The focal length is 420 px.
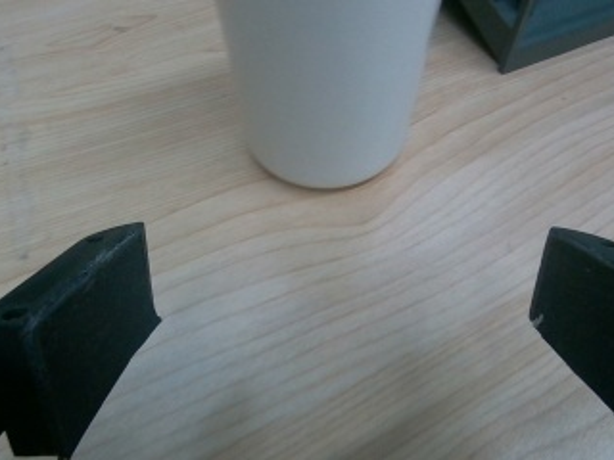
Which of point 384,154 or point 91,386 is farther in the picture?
point 384,154

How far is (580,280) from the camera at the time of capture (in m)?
0.079

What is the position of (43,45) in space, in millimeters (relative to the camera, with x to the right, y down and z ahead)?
(-146, -103, 228)

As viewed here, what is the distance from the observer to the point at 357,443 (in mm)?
113

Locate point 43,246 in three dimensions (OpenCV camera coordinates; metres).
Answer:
(-0.097, 0.006, 0.152)

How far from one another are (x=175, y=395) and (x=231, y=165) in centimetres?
9.1

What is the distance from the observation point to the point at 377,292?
0.138 meters

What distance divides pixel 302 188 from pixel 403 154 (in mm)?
46

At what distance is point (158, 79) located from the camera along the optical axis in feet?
0.678

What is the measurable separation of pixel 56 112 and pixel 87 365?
16.7cm

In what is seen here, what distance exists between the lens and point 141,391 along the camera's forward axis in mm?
122

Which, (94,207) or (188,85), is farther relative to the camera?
(188,85)

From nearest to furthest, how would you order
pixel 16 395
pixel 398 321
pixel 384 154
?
1. pixel 16 395
2. pixel 398 321
3. pixel 384 154

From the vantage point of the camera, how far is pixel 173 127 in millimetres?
186

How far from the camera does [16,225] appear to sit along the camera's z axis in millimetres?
157

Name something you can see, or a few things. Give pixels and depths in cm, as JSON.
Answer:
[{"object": "basket", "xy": [566, 29], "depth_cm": 20.1}, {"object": "cup", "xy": [329, 87], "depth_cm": 12.3}]

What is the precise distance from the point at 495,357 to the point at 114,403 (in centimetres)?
11.4

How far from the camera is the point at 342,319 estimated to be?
0.133m
